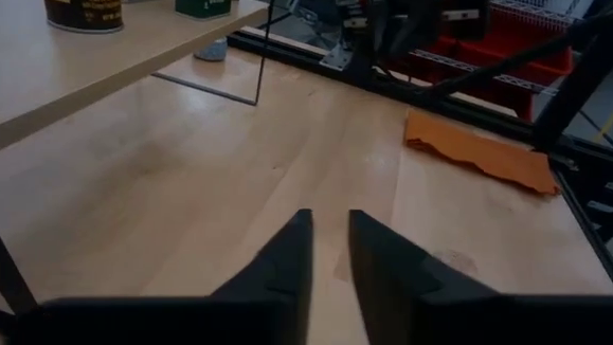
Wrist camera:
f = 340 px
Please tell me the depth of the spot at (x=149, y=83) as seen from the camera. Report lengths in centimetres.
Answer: 49
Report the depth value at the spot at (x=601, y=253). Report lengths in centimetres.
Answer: 40
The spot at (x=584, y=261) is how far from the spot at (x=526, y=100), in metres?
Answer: 1.80
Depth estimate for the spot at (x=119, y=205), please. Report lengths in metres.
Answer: 0.30
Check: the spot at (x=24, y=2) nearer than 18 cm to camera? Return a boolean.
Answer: false
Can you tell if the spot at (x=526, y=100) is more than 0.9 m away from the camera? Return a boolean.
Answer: true
